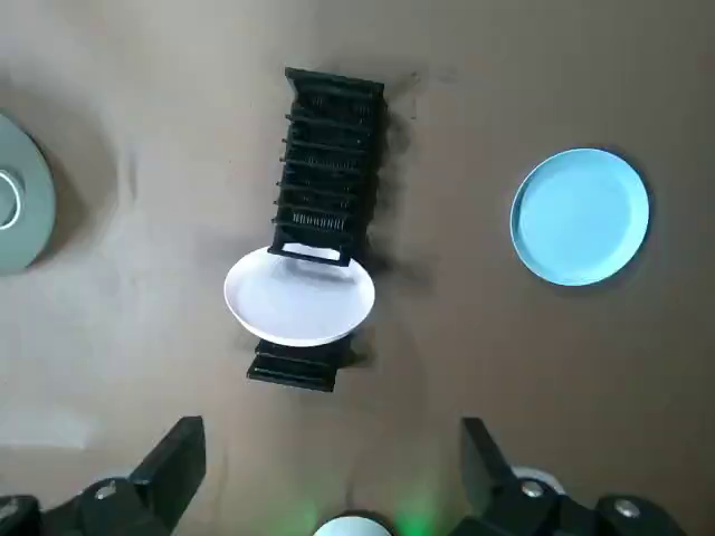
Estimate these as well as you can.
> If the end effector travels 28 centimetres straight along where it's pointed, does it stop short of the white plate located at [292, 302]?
yes
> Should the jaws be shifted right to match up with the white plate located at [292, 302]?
no
